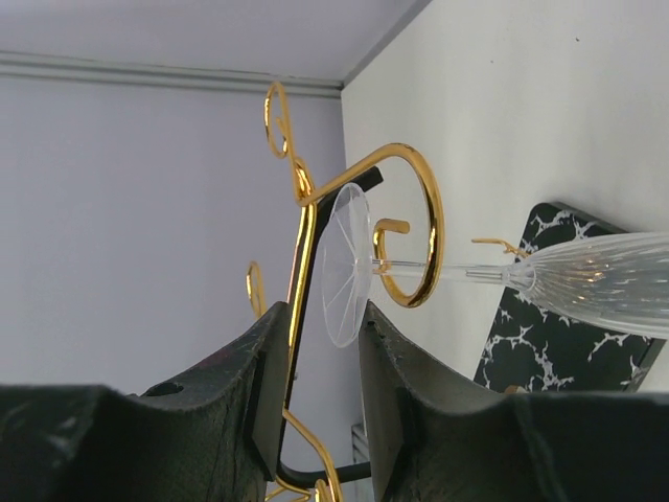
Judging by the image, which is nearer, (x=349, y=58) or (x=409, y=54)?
(x=409, y=54)

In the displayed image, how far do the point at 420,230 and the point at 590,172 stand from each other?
0.877 feet

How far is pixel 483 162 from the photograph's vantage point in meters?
0.467

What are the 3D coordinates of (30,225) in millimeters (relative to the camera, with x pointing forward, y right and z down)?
(685, -514, -49)

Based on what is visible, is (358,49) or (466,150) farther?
(358,49)

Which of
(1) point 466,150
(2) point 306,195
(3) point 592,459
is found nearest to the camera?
(3) point 592,459

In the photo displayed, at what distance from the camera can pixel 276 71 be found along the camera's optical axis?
0.794 m

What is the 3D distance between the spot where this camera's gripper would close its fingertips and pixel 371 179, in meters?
0.116

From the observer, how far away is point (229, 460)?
0.056m

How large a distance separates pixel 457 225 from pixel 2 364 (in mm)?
751

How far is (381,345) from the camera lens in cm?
9.9

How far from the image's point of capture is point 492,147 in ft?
1.480

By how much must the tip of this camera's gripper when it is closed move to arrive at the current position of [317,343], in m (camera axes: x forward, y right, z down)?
(0.715, -0.032, 0.167)

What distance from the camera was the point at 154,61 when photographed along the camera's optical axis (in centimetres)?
72.6

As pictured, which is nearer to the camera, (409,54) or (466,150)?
(466,150)

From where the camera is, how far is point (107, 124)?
2.391 feet

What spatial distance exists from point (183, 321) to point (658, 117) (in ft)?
2.429

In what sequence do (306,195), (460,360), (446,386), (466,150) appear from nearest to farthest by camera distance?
(446,386), (306,195), (466,150), (460,360)

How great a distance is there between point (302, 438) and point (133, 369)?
36.5 cm

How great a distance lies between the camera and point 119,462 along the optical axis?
34 millimetres

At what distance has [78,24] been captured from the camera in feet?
1.986

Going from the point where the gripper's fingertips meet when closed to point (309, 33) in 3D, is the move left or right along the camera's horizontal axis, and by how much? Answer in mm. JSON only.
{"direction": "left", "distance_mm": 37}

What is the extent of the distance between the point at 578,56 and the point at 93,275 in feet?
2.505

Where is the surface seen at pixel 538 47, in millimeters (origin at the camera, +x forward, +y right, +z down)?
(385, 195, -197)

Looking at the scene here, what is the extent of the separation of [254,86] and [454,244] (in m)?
0.527

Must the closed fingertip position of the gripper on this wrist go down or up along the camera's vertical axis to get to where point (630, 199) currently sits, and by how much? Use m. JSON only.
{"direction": "up", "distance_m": 0.063}

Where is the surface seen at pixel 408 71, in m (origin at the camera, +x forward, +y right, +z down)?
(0.599, 0.108, -0.269)
